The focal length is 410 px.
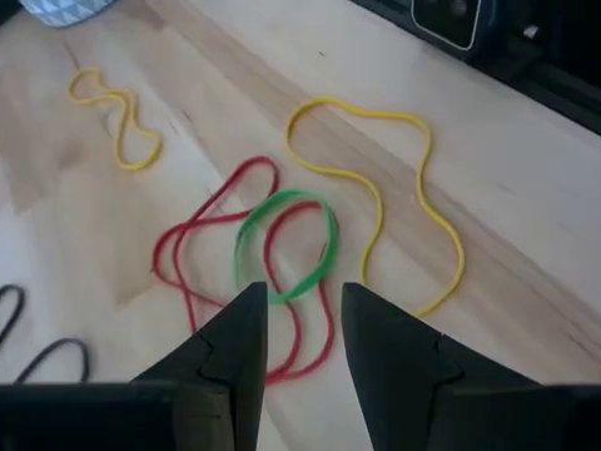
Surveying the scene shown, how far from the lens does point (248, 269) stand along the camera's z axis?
0.202 meters

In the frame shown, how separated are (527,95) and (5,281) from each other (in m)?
0.318

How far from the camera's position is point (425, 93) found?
0.222m

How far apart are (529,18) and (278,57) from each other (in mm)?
143

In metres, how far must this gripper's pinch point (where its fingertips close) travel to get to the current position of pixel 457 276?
0.089

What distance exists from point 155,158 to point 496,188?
196 mm

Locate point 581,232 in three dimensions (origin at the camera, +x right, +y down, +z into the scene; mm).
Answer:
(111, 3, 169)

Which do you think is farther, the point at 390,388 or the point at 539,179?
the point at 539,179

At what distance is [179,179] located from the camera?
0.799 ft

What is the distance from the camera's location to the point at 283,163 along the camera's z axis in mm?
227

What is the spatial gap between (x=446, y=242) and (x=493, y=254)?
19 millimetres

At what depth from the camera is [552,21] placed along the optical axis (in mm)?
190

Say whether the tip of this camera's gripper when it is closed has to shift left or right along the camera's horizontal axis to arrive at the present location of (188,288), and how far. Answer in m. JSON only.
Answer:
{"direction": "left", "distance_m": 0.060}

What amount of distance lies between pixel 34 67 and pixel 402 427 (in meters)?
0.436

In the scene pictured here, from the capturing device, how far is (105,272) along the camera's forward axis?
0.742 ft

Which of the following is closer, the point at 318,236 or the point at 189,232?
the point at 318,236

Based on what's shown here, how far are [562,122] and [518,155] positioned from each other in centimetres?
2.6

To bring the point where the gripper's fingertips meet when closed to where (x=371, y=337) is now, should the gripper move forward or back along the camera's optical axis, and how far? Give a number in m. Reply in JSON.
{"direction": "back", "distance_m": 0.026}

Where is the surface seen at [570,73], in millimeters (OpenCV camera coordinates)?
(127, -72, 201)

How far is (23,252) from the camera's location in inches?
9.98

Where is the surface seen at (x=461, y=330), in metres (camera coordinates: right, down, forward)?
(0.063, 0.041, 0.164)

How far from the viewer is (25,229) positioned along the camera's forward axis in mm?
262

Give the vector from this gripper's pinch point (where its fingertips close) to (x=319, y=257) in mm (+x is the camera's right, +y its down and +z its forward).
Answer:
(7, -5, 84)

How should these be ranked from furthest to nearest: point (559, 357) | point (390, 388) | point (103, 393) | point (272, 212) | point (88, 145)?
1. point (88, 145)
2. point (272, 212)
3. point (559, 357)
4. point (390, 388)
5. point (103, 393)

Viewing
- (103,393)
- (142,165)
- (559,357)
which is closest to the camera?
(103,393)

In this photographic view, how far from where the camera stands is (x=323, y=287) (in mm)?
187

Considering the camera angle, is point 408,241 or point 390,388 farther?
point 408,241
